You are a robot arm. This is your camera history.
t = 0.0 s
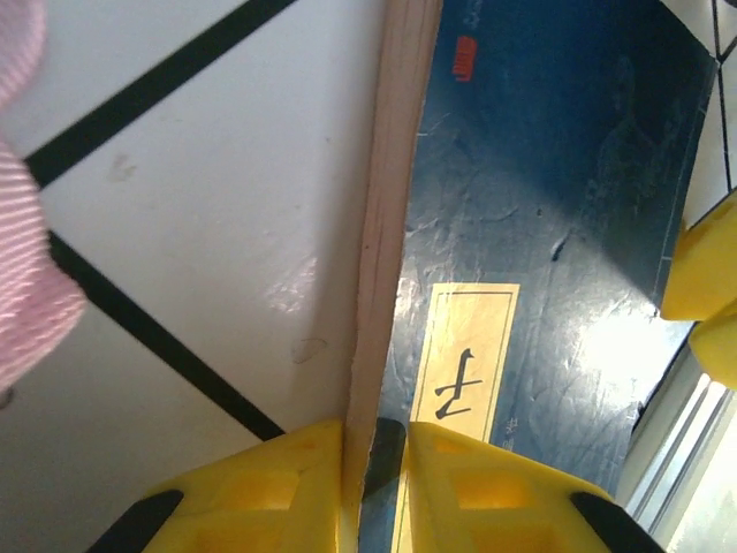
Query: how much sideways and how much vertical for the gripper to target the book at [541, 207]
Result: right by 1.6 inches and up by 1.6 inches
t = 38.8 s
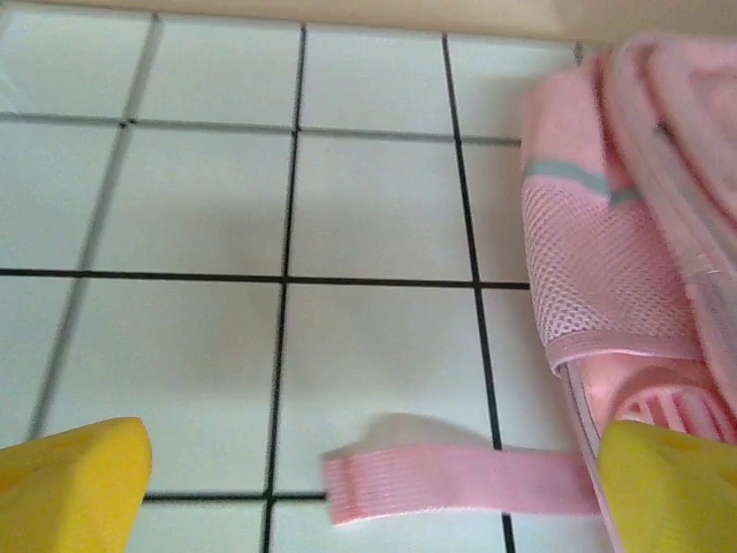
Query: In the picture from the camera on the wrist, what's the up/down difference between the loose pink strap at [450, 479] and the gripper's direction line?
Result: down by 3.6 inches
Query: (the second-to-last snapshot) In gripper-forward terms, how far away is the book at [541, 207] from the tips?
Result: 1.4 inches
